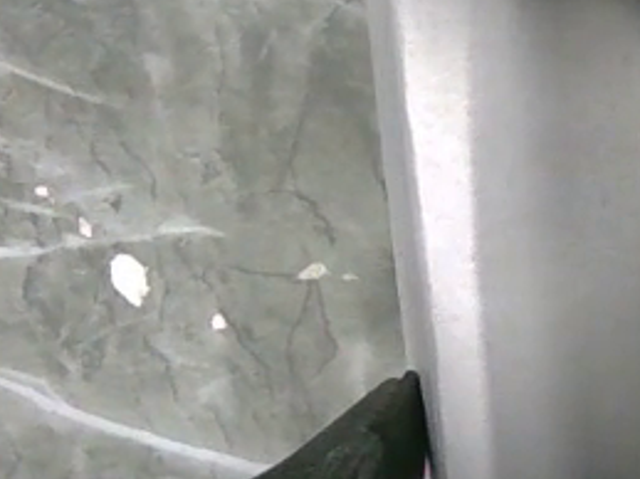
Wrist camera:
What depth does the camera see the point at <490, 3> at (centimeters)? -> Around 10.4 centimeters.
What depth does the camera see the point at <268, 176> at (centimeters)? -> Around 17.8 centimeters.
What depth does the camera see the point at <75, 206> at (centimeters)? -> Around 18.2 centimeters.
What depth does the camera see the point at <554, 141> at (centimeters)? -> Around 10.7 centimeters.
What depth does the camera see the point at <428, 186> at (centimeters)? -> Around 11.2 centimeters.
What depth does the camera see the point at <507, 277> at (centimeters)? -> Around 11.3 centimeters.
